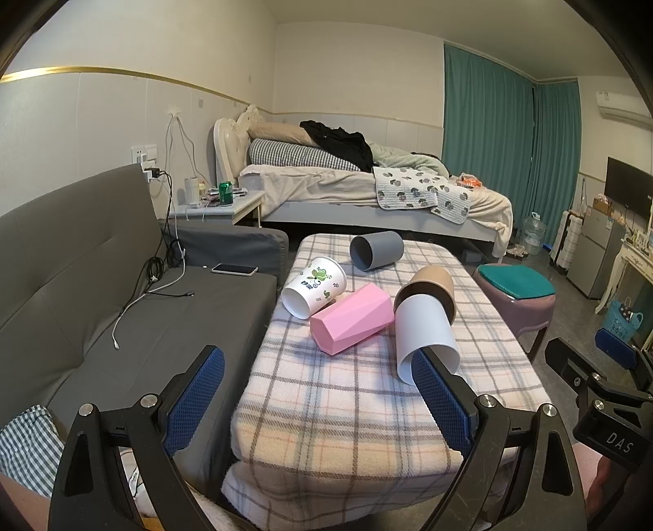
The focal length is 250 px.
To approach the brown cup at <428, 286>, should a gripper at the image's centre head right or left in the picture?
right
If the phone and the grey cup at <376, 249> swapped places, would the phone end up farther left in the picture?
no
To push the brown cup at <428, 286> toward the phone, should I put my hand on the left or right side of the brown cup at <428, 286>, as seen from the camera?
right
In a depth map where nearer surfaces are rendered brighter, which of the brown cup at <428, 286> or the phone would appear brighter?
the brown cup
